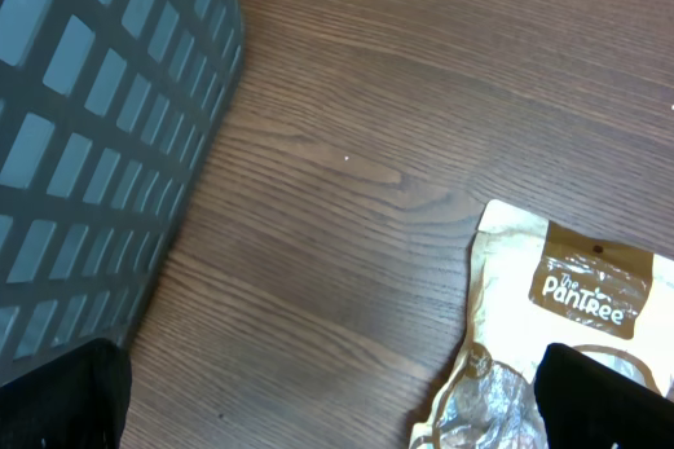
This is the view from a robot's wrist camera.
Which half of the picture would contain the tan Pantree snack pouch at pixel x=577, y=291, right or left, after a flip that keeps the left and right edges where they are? right
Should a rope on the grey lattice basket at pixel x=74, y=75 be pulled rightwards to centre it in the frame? yes
